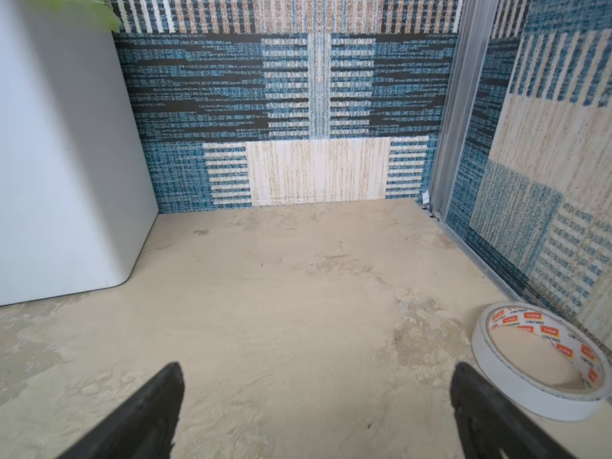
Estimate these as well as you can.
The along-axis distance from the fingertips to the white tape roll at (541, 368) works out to 0.094 m.
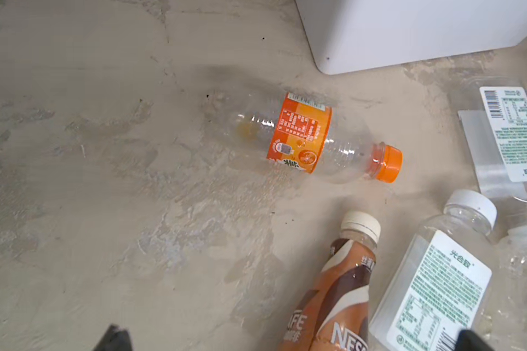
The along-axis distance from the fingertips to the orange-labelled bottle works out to 0.198 m.
